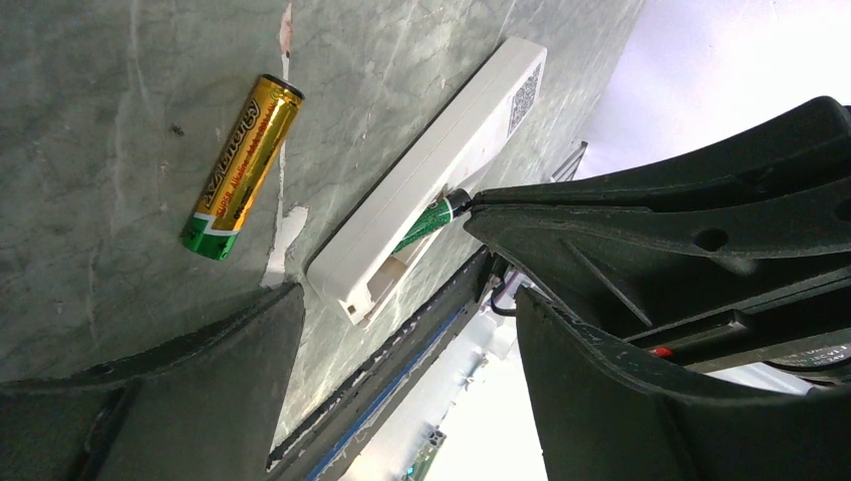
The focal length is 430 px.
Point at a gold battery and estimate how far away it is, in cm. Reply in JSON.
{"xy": [273, 102], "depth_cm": 9.2}
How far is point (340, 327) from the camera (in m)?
0.201
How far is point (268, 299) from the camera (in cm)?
12.4
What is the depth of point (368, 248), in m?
0.150
